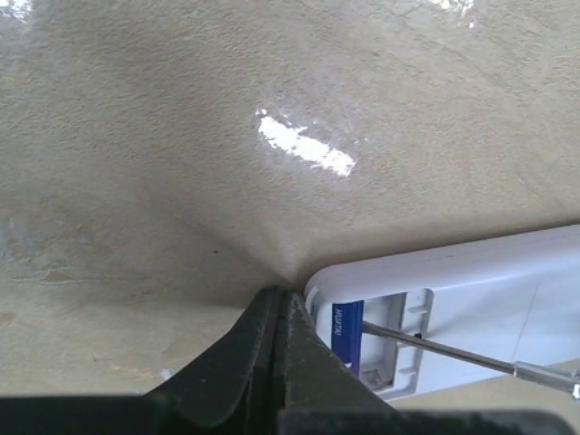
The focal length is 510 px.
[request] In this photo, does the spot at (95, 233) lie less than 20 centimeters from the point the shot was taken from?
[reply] yes
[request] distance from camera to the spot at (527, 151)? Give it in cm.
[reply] 14.0 centimeters
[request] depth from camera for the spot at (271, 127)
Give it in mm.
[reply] 119 millimeters
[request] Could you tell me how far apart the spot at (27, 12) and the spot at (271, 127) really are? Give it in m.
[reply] 0.054 meters
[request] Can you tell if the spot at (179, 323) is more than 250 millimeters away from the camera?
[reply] no
